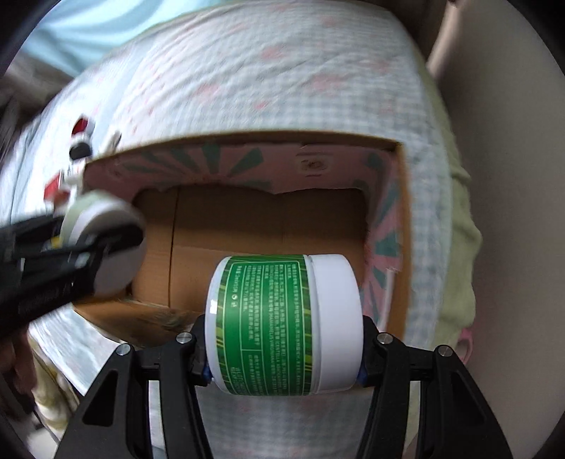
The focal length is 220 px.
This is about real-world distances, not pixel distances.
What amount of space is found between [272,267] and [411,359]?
0.07 metres

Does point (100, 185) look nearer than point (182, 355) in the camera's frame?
No

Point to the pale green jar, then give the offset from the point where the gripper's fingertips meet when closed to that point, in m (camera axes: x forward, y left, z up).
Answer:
[121,269], offset (-0.005, 0.118, 0.016)

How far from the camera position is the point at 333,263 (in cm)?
9.6

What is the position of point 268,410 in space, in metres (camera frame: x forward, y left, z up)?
(0.203, 0.018, -0.206)

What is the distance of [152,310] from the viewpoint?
20.4 cm

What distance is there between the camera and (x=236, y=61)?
0.821 feet

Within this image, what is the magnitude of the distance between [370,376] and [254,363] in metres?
0.04

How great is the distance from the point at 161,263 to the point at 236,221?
112 mm

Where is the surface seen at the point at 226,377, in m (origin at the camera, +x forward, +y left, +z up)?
(0.072, 0.023, -0.055)

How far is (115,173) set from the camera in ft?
0.62

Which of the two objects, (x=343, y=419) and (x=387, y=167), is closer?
(x=387, y=167)

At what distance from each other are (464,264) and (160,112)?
495 millimetres

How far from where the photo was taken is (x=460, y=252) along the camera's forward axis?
204mm

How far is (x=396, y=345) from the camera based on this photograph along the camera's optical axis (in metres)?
0.07

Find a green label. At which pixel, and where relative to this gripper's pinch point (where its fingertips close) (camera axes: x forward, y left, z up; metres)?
(268, 325), offset (-0.055, 0.006, 0.006)

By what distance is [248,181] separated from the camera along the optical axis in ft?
0.67

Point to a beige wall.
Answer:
(512,141)

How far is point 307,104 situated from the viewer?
0.23 metres
